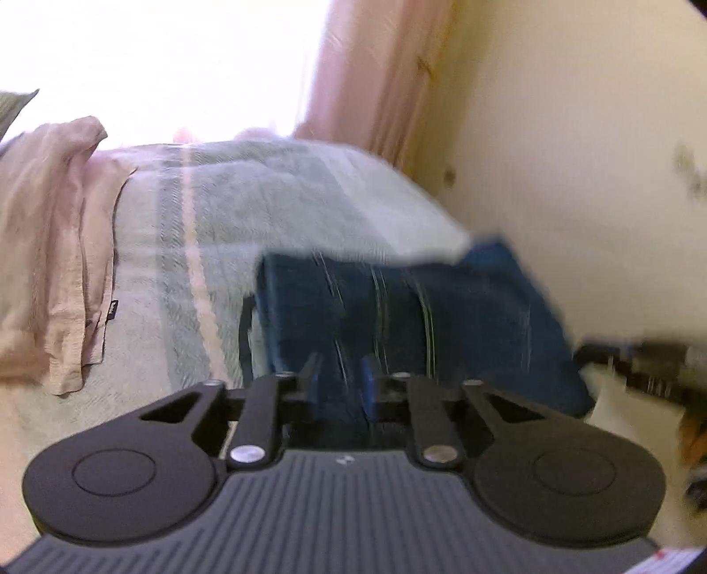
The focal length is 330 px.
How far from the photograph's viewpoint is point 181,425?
2.62 inches

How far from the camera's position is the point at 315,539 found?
0.040 metres

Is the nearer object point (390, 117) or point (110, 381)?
point (110, 381)

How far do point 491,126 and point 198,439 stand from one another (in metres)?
1.675

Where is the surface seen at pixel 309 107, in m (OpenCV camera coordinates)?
(-0.206, -0.874, 1.443)

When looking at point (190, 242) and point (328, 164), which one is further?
point (328, 164)

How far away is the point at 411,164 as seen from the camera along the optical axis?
6.077 feet

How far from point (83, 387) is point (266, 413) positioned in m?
0.376

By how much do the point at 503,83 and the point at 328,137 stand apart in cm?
94.5

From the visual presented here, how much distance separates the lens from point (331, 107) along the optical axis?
4.907ft

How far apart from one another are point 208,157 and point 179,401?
81.4cm

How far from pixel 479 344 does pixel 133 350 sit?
0.404 meters

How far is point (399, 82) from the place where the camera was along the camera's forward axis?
4.945 feet

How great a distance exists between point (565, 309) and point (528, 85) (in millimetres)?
1017

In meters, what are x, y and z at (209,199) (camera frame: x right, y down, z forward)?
(-0.284, -0.172, 0.604)

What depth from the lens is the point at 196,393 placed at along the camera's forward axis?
8.4 cm

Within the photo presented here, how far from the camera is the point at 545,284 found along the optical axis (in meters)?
1.266

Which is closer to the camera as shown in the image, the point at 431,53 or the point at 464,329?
the point at 464,329

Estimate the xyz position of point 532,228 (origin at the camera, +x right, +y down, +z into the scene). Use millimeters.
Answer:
(804, -251, 1284)

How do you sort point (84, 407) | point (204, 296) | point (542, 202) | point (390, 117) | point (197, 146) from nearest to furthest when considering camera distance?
point (84, 407) < point (204, 296) < point (197, 146) < point (542, 202) < point (390, 117)

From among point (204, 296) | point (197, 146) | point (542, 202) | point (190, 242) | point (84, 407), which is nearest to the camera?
point (84, 407)

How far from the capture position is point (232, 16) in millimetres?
934

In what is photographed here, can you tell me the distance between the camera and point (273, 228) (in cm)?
56.8
